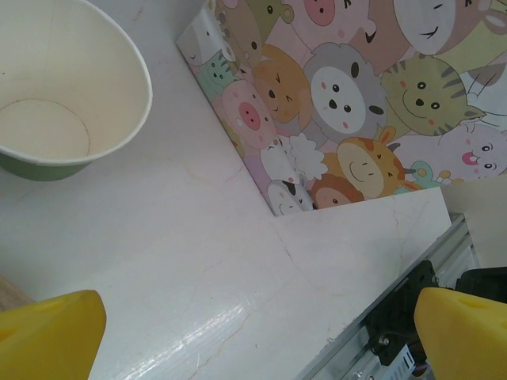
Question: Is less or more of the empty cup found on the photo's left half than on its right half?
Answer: more

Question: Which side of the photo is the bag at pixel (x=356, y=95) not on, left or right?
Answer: left

